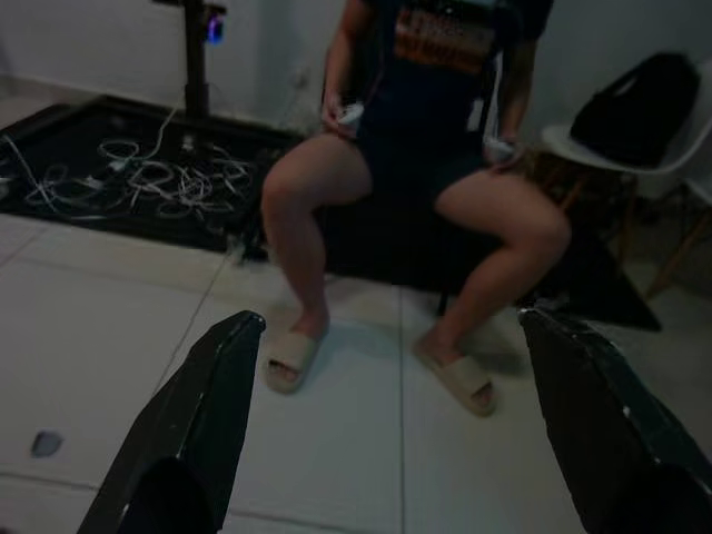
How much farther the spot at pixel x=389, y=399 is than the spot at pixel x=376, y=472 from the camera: six inches.
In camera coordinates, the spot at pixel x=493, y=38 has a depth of thirty-six inches.
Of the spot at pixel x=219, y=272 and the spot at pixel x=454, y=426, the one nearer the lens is the spot at pixel x=454, y=426.
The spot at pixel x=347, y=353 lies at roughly forty-five inches from the camera.
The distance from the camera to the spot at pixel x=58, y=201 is fifty-three inches.
